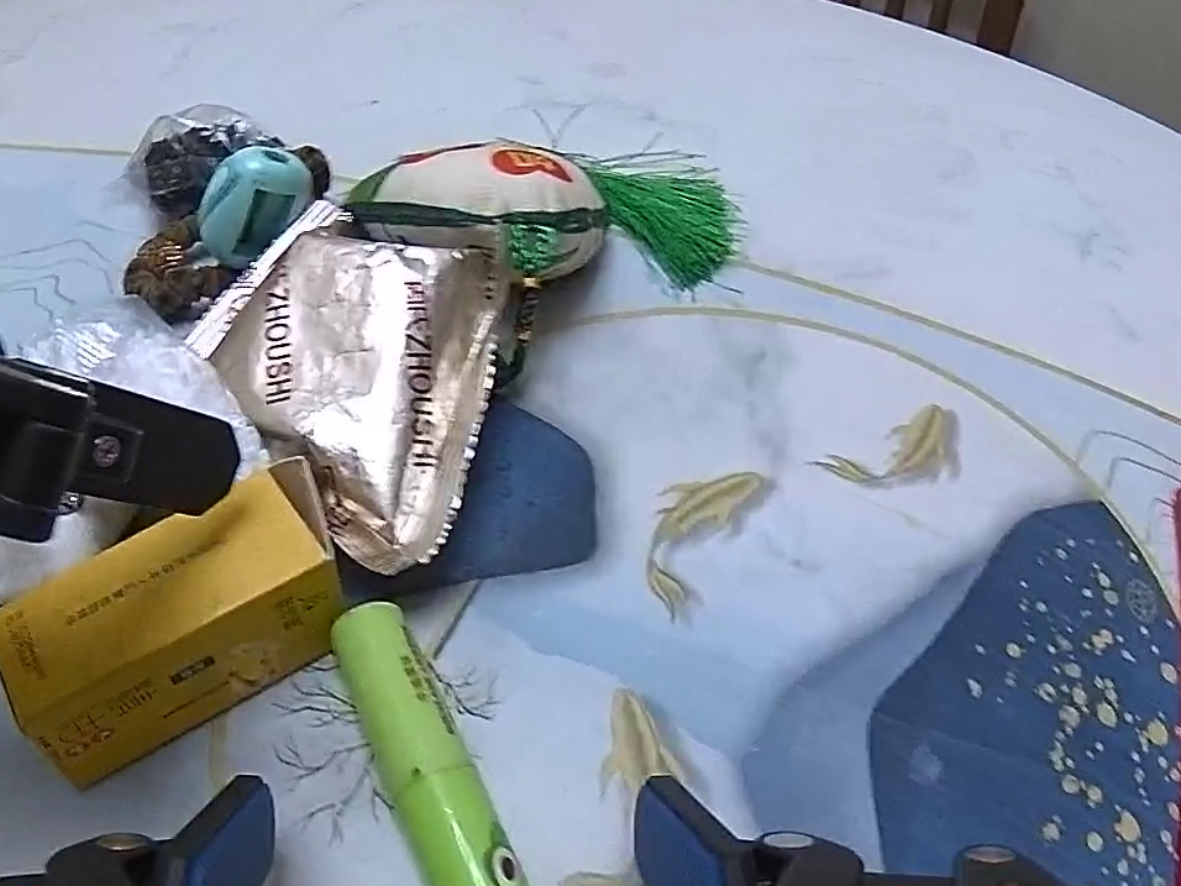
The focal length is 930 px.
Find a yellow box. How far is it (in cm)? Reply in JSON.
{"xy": [167, 635], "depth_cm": 17.0}
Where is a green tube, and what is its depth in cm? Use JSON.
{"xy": [445, 802], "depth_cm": 16.5}
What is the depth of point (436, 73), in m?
0.368
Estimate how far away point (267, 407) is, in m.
0.211
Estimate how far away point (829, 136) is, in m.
0.330
